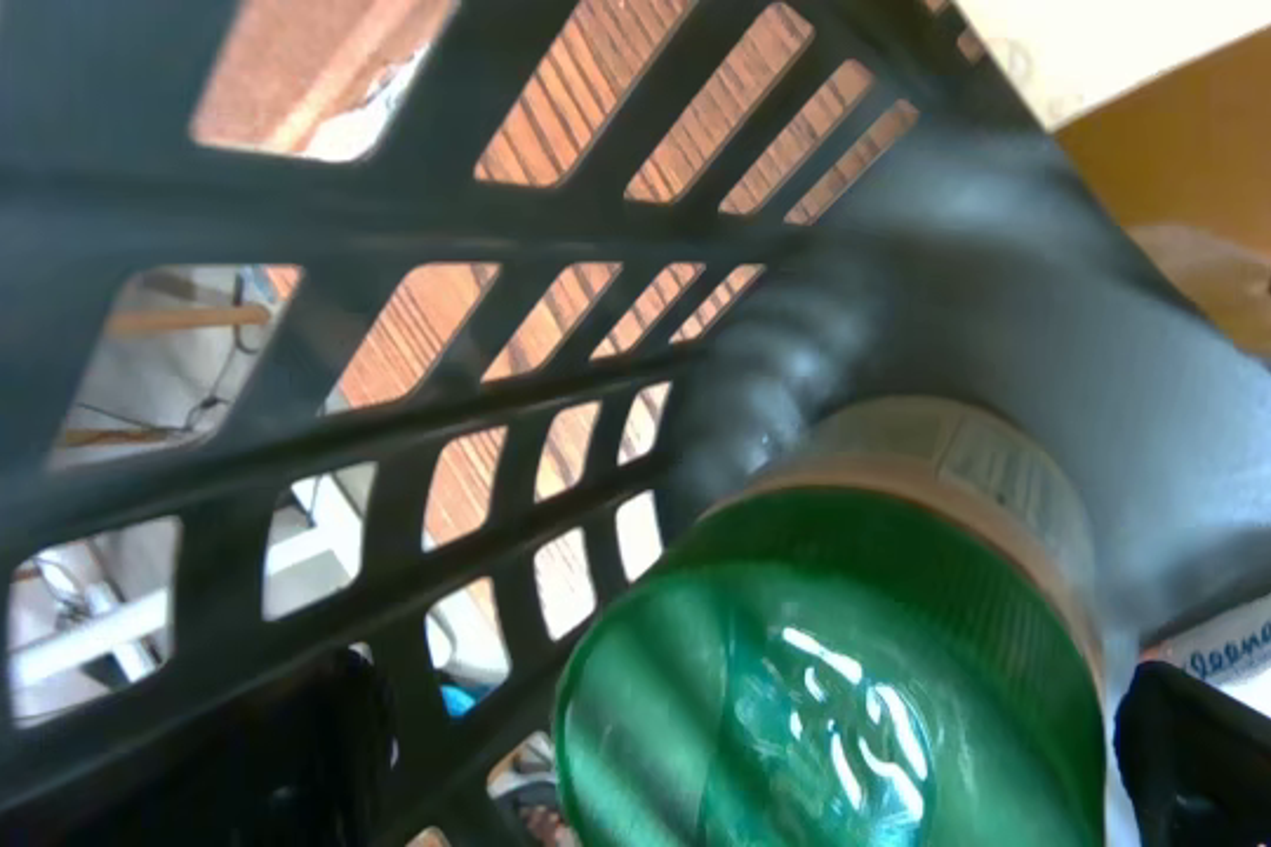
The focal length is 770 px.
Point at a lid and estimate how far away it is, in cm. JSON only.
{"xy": [824, 692], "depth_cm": 8.4}
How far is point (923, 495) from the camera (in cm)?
10.5
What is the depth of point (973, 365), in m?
0.15
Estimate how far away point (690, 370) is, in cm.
15.2
